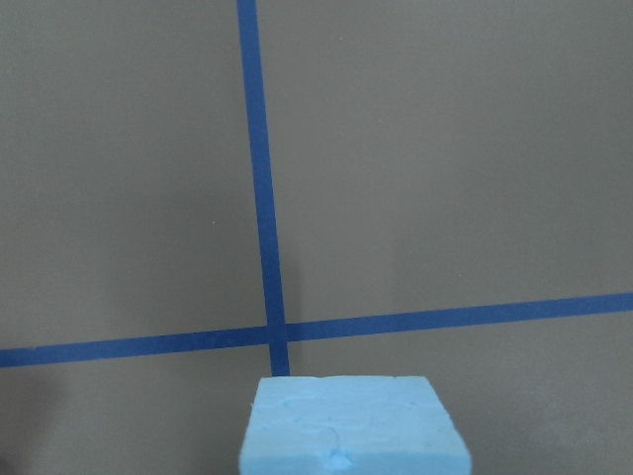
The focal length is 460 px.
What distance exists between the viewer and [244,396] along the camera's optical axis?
9.96 inches

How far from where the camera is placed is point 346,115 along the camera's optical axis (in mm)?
247

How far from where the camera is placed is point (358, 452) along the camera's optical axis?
0.380 feet

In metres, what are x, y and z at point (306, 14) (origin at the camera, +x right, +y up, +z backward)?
(-0.006, 0.120, -0.244)

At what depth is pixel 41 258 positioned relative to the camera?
24.8cm

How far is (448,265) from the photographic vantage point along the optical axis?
25.1 centimetres

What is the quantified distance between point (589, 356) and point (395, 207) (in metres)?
0.137

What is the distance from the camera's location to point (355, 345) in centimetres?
25.2

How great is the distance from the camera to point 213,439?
0.254m

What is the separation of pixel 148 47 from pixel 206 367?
175mm

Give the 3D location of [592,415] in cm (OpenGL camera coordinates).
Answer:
(15.5, -9.8, -25.6)

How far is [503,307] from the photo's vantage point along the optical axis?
0.829ft

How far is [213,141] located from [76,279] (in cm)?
10.5

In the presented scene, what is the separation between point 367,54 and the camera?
0.245 meters

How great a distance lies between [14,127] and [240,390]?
18.7 cm

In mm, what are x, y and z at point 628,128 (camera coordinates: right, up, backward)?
(170, 61, -249)

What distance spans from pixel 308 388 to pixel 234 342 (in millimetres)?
115

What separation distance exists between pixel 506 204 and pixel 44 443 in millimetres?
286
